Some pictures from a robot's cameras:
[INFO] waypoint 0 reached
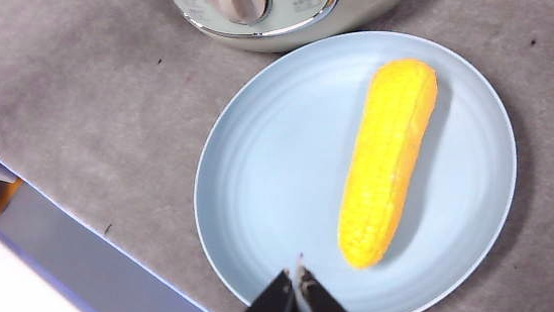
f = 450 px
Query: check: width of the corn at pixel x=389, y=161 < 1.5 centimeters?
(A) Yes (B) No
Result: B
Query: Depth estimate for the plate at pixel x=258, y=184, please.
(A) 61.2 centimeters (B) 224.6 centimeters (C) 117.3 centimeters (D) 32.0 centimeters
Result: D
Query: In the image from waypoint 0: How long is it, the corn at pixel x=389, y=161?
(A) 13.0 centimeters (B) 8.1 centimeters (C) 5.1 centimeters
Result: A
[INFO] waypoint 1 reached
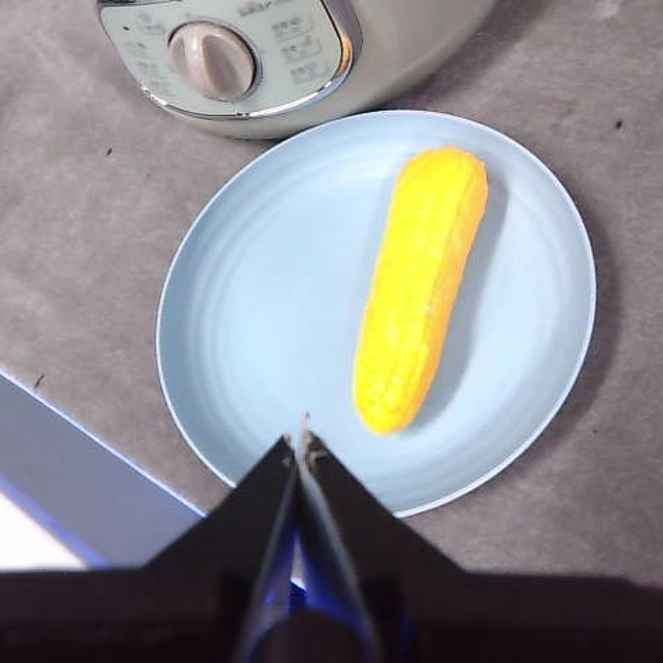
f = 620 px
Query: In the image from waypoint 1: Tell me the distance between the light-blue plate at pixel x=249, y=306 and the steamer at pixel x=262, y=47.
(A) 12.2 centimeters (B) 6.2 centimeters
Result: A
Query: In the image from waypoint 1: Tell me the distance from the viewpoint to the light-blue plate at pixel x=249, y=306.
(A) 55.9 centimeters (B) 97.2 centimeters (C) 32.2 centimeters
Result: C
